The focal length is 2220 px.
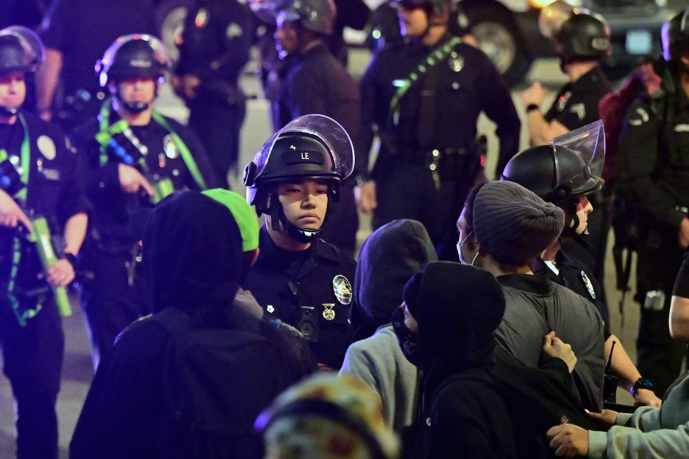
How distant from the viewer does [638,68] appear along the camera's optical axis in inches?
542

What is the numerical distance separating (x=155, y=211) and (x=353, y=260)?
2.76 m

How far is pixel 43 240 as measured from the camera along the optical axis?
1142 centimetres

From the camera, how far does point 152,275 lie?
6.29m

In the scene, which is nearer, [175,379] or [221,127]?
[175,379]

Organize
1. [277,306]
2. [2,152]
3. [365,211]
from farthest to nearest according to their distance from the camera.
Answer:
[365,211] → [2,152] → [277,306]

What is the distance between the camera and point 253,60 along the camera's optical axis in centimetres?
2614

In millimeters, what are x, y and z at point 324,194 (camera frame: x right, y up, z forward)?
(-80, 141, 8922)

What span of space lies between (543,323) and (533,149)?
6.19 ft

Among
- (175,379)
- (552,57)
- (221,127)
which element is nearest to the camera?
(175,379)

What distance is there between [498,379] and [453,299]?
0.33 meters

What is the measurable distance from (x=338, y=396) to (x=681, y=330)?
4.85 meters

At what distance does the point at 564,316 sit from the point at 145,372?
186cm

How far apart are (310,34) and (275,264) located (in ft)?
18.0

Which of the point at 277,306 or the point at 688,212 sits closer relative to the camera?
the point at 277,306

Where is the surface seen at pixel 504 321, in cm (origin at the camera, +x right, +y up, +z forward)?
(50, -29, 696)

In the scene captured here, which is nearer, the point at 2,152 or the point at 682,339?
the point at 682,339

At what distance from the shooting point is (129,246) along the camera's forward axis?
12.2m

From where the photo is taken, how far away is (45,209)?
11732 mm

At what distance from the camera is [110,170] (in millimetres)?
12318

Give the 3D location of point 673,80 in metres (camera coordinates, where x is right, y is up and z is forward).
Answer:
(1.95, 0.89, 13.18)

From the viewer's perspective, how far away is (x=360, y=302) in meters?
7.39

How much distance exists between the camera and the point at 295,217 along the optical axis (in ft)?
28.4
